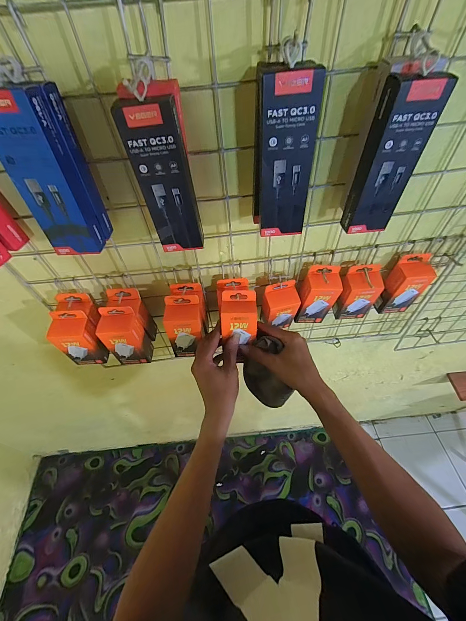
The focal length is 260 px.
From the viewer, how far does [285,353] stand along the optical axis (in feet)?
1.302

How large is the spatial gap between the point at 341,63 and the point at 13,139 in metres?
0.311

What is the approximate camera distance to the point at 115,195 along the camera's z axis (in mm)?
344

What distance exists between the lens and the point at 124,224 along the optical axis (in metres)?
0.372

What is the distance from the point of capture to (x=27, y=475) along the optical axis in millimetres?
1133

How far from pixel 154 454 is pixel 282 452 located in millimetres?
615

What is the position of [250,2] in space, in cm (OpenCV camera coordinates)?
(1.5, -26.3, 22.2)

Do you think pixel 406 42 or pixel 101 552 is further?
pixel 101 552

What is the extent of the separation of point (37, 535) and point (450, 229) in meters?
1.671

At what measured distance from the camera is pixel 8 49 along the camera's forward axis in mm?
230

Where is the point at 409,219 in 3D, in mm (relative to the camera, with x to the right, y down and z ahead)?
(280, -143, 412)

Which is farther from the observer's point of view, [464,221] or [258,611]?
[464,221]

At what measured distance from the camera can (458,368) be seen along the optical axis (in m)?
0.930

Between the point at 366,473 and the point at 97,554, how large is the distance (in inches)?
49.19

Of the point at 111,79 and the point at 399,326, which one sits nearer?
the point at 111,79

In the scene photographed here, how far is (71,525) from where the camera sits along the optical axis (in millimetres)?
1078

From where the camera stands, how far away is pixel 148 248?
41.2cm

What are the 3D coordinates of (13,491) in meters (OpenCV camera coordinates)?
(-0.891, 0.735, 1.059)

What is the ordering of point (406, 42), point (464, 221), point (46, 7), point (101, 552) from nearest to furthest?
point (46, 7) < point (406, 42) < point (464, 221) < point (101, 552)

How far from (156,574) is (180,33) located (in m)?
0.552

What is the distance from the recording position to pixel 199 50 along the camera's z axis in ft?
0.800

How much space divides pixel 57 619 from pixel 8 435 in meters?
0.661

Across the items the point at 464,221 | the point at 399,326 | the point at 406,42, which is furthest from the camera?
the point at 399,326
